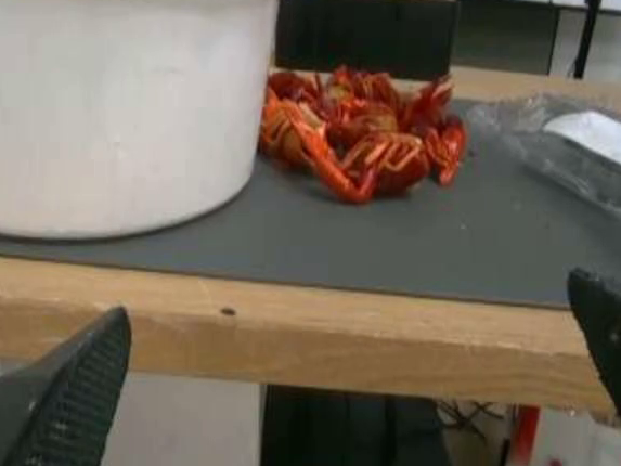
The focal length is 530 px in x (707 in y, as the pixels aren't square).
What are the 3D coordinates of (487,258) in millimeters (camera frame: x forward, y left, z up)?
(265, -89, -10)

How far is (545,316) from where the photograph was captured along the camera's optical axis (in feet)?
0.75

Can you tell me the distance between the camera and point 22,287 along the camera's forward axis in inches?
8.23

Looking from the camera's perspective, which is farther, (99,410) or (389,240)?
(389,240)

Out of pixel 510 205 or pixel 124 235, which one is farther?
pixel 510 205

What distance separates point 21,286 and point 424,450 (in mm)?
1153

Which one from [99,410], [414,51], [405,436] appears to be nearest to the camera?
[99,410]

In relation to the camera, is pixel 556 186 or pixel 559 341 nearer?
pixel 559 341

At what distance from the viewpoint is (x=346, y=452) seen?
1207 millimetres

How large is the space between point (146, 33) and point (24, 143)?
6.3cm

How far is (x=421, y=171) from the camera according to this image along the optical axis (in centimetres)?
31.6

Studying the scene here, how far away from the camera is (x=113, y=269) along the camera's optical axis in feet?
0.75

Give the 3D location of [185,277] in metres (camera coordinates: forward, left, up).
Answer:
(0.226, 0.054, -0.015)

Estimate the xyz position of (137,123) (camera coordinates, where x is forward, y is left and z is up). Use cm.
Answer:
(23.0, 7.6, 3.6)

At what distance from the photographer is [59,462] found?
0.282 ft

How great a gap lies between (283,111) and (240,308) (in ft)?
0.52

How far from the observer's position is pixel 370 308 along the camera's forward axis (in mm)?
220

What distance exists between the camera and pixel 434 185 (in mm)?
345

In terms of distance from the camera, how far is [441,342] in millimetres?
206

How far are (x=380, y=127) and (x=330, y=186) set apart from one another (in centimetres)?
7.5

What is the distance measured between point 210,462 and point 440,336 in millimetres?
964

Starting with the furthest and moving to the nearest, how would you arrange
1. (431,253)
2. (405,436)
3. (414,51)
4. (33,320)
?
1. (405,436)
2. (414,51)
3. (431,253)
4. (33,320)

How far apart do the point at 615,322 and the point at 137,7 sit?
18.5 cm
